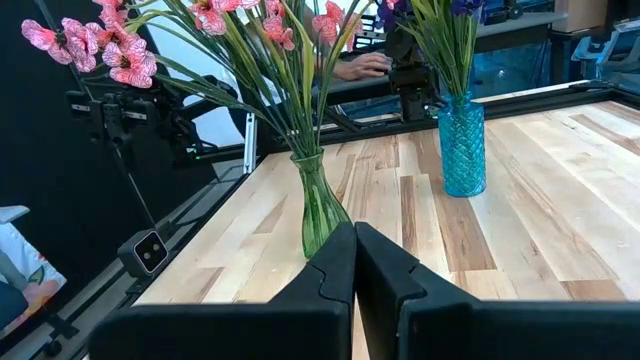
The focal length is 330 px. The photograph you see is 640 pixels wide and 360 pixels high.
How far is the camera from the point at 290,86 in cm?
27.6

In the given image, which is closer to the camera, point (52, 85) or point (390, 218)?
point (390, 218)

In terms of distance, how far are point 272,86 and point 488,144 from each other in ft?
1.447

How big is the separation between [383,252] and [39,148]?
7.701 ft

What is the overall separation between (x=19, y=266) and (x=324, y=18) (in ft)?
6.551

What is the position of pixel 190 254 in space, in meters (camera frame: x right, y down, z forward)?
(-0.192, 0.106, 0.457)

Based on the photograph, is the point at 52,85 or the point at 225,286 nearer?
the point at 225,286

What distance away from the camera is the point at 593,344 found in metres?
0.035

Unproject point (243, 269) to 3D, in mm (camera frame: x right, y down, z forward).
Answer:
(-102, 110, 398)

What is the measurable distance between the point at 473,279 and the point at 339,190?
271mm

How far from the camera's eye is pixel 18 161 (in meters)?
1.677

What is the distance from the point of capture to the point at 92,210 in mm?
2034

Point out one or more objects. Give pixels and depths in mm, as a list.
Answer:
- vases (319,209): 354 mm

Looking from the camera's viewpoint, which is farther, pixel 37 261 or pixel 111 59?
pixel 37 261

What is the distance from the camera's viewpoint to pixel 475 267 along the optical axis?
31.7cm

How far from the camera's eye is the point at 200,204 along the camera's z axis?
2.976 m

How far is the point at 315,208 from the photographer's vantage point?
353 millimetres

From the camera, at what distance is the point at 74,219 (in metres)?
1.914
